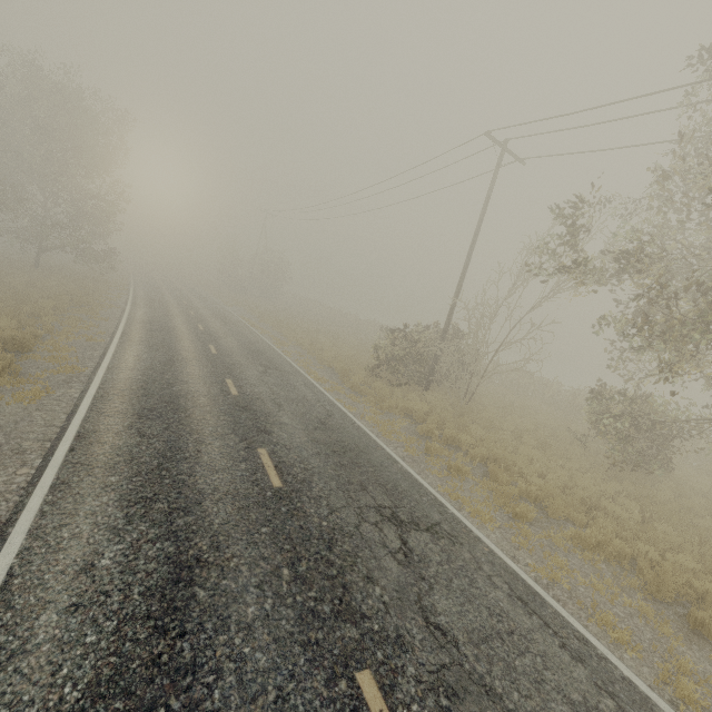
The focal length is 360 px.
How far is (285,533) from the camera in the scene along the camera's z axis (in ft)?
18.5

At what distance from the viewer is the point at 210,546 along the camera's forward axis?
507 centimetres

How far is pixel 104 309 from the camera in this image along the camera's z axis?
65.1 feet

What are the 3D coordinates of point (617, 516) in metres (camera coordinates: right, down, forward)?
(7.24, 4.45, 9.84)

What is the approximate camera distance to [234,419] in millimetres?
9289

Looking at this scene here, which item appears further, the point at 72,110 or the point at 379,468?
the point at 72,110

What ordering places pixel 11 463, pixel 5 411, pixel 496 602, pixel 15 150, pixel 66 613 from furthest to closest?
pixel 15 150
pixel 5 411
pixel 11 463
pixel 496 602
pixel 66 613

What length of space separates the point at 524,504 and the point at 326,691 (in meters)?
6.84

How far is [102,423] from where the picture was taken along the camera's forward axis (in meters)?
7.83

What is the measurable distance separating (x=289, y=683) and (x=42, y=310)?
18.1 meters

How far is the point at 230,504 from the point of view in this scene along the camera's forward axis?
238 inches

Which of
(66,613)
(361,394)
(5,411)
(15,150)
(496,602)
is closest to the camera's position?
(66,613)

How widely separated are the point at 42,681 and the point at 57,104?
3267 cm

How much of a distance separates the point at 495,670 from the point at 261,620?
2849mm

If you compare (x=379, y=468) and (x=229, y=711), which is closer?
(x=229, y=711)

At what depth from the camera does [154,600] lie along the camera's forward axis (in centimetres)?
415

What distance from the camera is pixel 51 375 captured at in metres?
10.1

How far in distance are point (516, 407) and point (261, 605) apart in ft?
57.6

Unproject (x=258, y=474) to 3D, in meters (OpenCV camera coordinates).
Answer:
(-1.94, 2.36, 7.10)

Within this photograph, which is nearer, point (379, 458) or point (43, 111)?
point (379, 458)

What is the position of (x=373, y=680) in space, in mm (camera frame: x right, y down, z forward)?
(184, 3462, 3801)

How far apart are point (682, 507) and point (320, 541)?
1180 centimetres

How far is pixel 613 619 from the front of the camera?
5875 mm
